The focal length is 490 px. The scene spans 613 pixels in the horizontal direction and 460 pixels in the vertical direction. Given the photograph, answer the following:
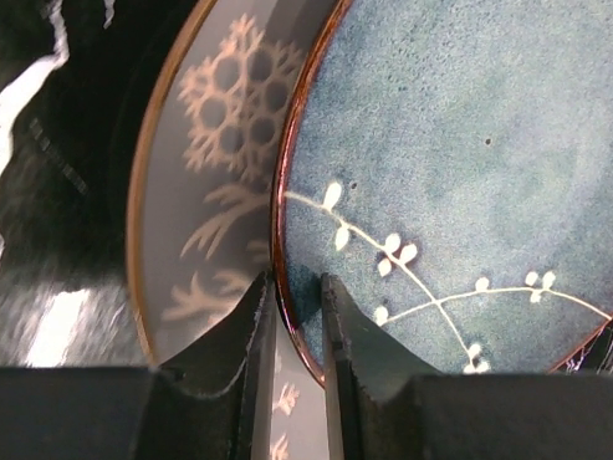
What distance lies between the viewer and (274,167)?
13.2 centimetres

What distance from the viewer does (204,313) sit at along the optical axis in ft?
0.455

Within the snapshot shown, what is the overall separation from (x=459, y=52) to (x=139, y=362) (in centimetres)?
14.6

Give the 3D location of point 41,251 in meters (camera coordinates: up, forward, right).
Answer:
(-0.006, 0.137, -0.075)

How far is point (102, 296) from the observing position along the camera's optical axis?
151 mm

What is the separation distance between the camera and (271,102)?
0.411 feet

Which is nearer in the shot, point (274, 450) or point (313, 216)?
point (313, 216)

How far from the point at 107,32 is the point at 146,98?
20 mm

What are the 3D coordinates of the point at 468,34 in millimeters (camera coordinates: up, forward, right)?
(61, 148, 50)

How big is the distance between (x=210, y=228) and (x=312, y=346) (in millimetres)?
57

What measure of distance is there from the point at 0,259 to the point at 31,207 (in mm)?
17

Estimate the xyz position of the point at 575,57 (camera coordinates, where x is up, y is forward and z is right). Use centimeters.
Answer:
(6.2, 17.2, 9.7)

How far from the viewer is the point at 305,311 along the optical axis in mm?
154

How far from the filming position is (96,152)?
0.445 ft

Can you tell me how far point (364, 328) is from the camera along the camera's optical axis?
0.097m

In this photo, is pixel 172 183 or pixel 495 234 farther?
pixel 495 234

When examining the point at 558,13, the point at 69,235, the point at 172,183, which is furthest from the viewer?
the point at 558,13

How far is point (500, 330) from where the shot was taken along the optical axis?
0.205 metres

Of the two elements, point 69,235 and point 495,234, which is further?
point 495,234

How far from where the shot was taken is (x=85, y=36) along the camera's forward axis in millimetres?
124

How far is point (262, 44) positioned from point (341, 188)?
0.048 meters

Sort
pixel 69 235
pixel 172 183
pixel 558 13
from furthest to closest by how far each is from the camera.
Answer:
pixel 558 13, pixel 69 235, pixel 172 183

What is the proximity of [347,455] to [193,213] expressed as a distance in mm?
75
